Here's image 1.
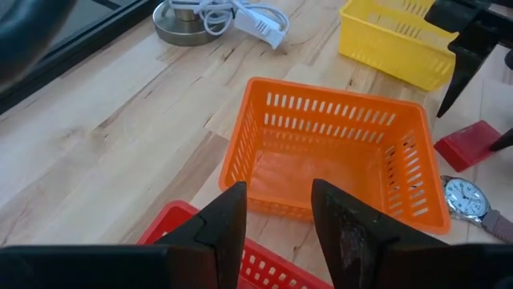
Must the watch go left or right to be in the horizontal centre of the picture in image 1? left
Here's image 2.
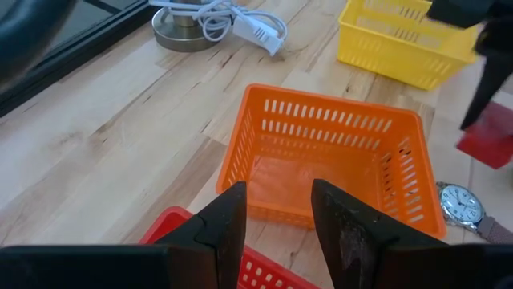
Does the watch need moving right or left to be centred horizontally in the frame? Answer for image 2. left
